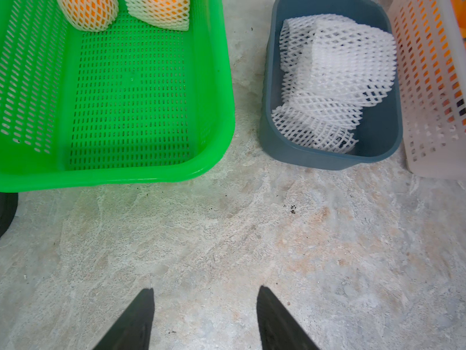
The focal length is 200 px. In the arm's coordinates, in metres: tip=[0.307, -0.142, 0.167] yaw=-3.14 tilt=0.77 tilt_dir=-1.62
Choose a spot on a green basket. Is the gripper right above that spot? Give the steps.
Green basket: at (80, 108)
Going straight down, the gripper lands at: (200, 264)
Gap right in the picture ≈ -0.180 m
Gap up in the picture ≈ 0.204 m
Picture right, in the arm's axes = (cos(yaw), sin(yaw)) = (cos(-3.14), sin(-3.14)) = (-1.000, -0.002)
Picture up, in the arm's axes = (-sin(yaw), cos(yaw)) = (0.002, -1.000)
Move = gap right × picture right + gap up × picture up = -0.180 × (-1.000, -0.002) + 0.204 × (0.002, -1.000) = (0.180, -0.204) m
Target = tip + move = (0.307, -0.142) + (0.180, -0.204) = (0.487, -0.346) m
Length of the move = √(0.180² + (-0.204)²) = 0.272 m
Lined up (within 0.02 m)? 0.272 ≥ 0.02, so no
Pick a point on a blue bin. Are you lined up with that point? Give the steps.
Blue bin: at (377, 133)
Going straight down, the gripper lands at: (200, 264)
Gap right in the picture ≈ 0.225 m
Gap up in the picture ≈ 0.150 m
Picture right, in the arm's axes = (cos(yaw), sin(yaw)) = (cos(-3.14), sin(-3.14)) = (-1.000, -0.002)
Picture up, in the arm's axes = (-sin(yaw), cos(yaw)) = (0.002, -1.000)
Move = gap right × picture right + gap up × picture up = 0.225 × (-1.000, -0.002) + 0.150 × (0.002, -1.000) = (-0.225, -0.150) m
Target = tip + move = (0.307, -0.142) + (-0.225, -0.150) = (0.082, -0.292) m
Length of the move = √((-0.225)² + (-0.150)²) = 0.270 m
Lined up (within 0.02 m)? 0.270 ≥ 0.02, so no
